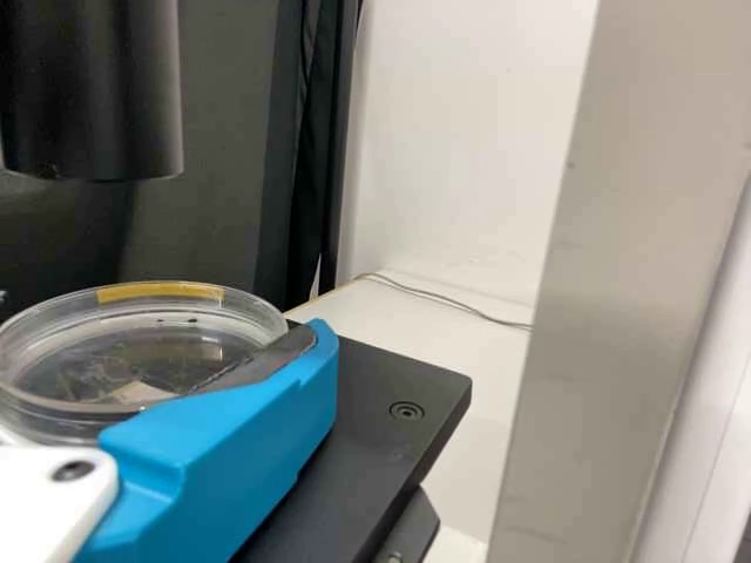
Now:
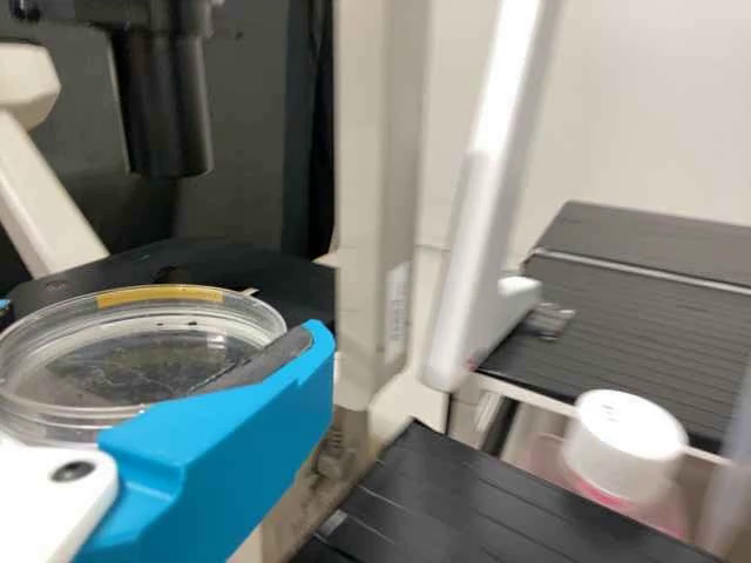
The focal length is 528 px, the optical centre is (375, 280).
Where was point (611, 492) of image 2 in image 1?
out of view
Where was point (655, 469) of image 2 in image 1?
out of view
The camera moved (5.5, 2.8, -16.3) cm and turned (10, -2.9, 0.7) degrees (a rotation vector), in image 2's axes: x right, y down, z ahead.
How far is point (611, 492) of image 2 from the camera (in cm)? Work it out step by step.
Match in image 1: out of view, so can't triangulate
Depth: about 22.2 cm
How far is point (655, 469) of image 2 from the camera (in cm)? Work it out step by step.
Match in image 1: out of view, so can't triangulate
Depth: about 21.4 cm
